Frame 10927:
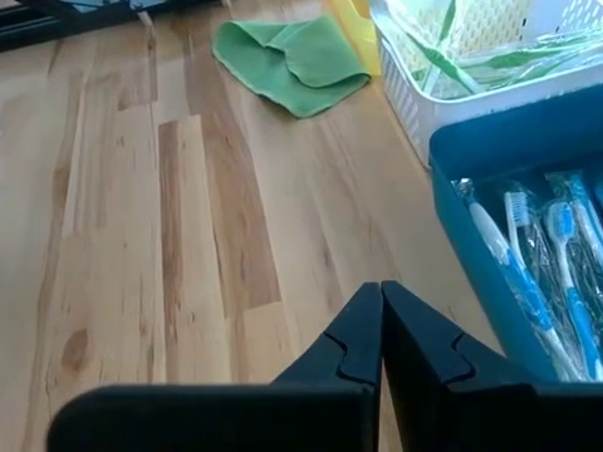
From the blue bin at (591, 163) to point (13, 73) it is 25.3 in.
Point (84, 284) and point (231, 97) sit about 9.0 in from each other.
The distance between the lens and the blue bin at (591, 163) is 12.0 in.
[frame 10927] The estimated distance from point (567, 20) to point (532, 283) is 10.2 in.
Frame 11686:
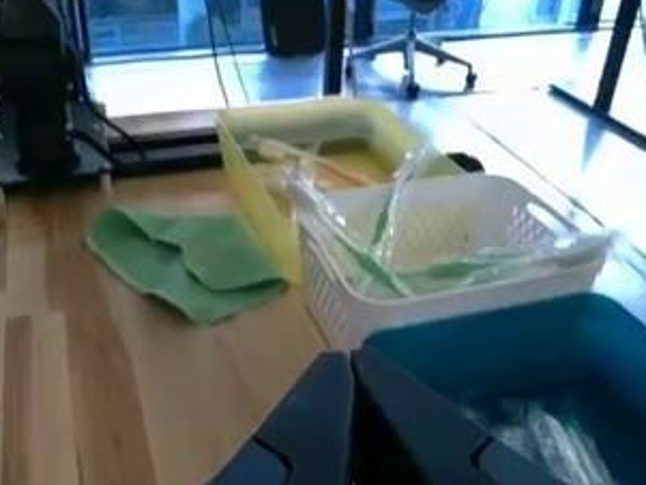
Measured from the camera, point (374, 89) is 140.1 in away.
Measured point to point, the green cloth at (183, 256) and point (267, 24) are 126.9 in apart.
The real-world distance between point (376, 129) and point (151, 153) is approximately 10.0 in.
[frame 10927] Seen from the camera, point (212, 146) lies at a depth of 15.9 in.
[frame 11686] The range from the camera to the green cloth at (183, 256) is 23.5 in.
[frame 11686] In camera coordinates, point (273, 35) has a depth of 143.1 in.
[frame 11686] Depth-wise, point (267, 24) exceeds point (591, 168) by 30.7 in.
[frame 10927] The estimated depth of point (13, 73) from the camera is 21.0 in.
